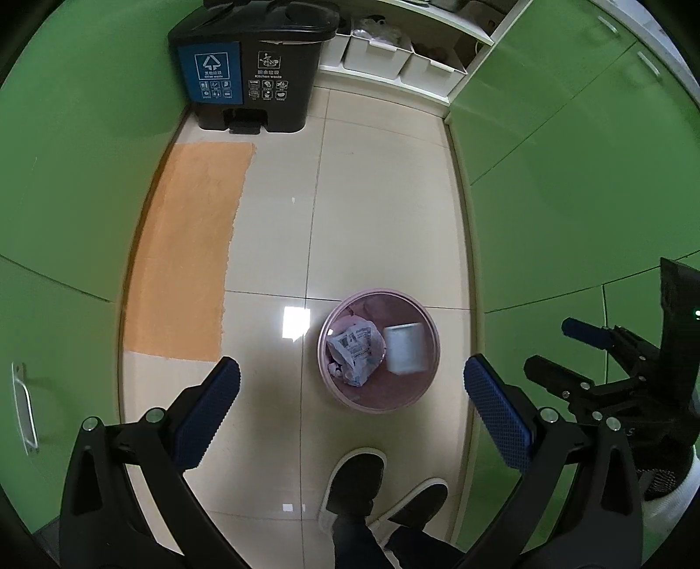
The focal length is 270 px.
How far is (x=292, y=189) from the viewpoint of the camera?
67.8 cm

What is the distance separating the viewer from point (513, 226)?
562 mm

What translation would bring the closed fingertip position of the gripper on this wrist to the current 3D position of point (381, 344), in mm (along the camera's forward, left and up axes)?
(448, -70, -100)

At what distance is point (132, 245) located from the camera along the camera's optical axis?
51.9 cm

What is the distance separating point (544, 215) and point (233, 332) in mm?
745

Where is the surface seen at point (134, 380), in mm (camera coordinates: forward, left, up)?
(474, 533, -239)

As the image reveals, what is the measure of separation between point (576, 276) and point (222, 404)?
1.845 feet

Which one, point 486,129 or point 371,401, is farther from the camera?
point 486,129

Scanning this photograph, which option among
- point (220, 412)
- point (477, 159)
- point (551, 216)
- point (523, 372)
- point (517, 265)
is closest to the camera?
point (220, 412)

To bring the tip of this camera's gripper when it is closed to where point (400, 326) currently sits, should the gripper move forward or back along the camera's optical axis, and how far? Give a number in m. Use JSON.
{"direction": "forward", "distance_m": 0.409}

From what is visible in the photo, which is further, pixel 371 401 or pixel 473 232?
pixel 473 232

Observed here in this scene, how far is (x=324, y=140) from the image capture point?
74.0 cm

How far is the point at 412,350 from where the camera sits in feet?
1.677

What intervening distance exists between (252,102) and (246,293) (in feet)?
1.701

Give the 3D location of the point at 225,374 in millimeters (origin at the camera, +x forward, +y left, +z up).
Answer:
(96, 50, -37)

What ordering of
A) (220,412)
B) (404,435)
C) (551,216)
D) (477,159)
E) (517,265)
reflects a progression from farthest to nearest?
1. (477,159)
2. (404,435)
3. (517,265)
4. (551,216)
5. (220,412)

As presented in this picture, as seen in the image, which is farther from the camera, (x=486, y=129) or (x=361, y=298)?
(x=486, y=129)

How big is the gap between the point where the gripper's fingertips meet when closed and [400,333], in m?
0.428

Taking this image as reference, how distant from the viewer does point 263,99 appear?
0.573m

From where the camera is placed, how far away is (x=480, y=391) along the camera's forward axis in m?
0.092

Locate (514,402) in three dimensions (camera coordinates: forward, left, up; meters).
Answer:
(0.072, -0.056, -0.040)

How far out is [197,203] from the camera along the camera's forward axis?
608 millimetres

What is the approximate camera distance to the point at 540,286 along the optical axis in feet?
1.535

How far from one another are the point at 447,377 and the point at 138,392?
81.2 cm

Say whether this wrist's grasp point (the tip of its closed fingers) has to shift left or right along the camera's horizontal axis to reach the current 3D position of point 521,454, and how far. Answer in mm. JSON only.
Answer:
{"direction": "right", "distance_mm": 53}

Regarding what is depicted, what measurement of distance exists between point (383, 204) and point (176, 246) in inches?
22.40

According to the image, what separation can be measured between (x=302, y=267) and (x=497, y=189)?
1.828 feet
